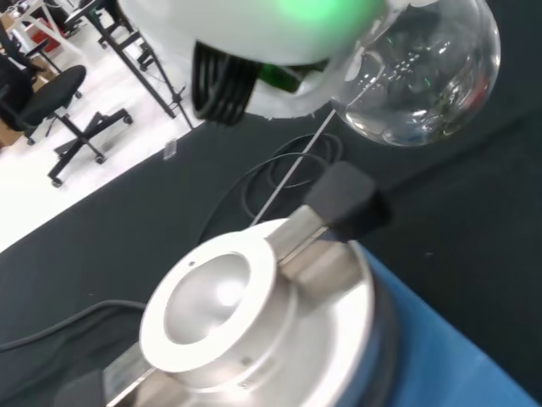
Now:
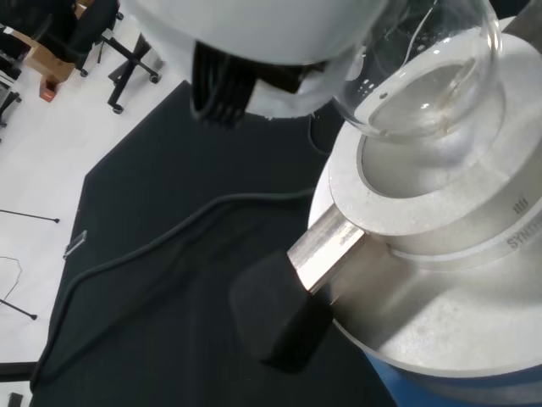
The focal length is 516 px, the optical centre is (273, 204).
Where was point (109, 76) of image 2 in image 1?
[55, 150]
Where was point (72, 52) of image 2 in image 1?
[22, 123]
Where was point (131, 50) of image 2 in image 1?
[82, 129]
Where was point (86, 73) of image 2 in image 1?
[33, 142]
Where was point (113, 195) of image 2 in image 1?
[14, 282]
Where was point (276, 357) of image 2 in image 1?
out of view
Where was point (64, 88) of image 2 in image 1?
[8, 152]
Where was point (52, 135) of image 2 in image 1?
out of view
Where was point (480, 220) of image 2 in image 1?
[220, 367]
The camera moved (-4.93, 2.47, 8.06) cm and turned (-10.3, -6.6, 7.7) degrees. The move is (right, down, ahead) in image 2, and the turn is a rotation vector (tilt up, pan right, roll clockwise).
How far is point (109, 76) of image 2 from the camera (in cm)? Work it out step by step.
In image 1: (55, 150)
Lens distortion: small
Corrected for the turn = (55, 150) rotated by (10.3, 6.6, -7.7) degrees = (105, 84)
Shift in y = 84 − 76 = 8 px, too small to triangulate
Depth by eye ≈ 383.2 cm
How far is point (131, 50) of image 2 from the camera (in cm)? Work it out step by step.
In image 1: (82, 129)
Lens distortion: small
Corrected for the turn = (82, 129) rotated by (10.3, 6.6, -7.7) degrees = (127, 58)
Shift in y = 58 − 50 = 8 px, too small to triangulate
Depth by eye ≈ 362.4 cm
